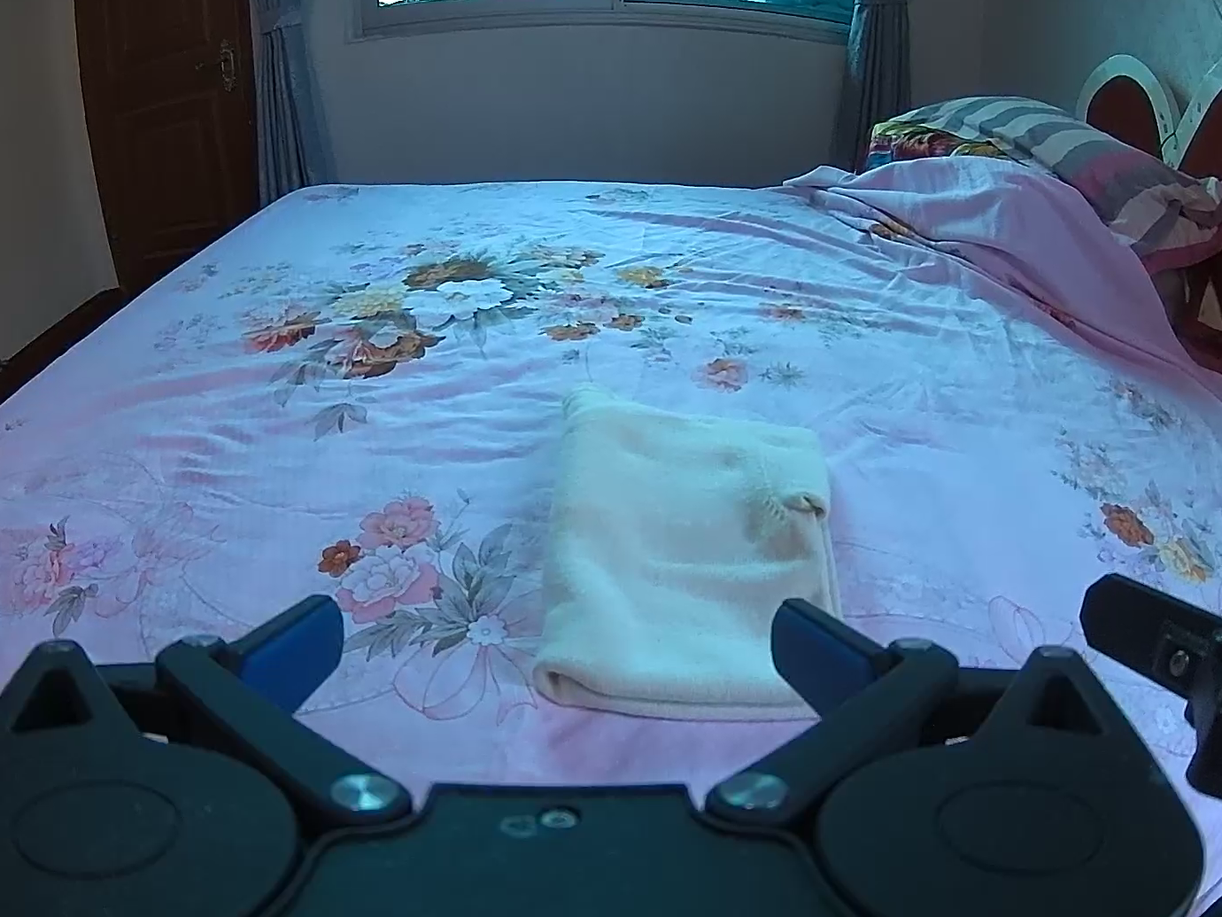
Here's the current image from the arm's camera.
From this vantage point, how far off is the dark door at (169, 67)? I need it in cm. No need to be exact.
184 centimeters
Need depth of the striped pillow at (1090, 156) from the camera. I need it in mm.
763 millimeters
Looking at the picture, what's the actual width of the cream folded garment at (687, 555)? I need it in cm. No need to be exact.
18 centimeters
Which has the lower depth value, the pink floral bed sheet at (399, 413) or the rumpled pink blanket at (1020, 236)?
the pink floral bed sheet
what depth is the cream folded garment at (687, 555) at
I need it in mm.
410 millimeters
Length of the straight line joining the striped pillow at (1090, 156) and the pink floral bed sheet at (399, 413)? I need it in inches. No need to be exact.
45 inches
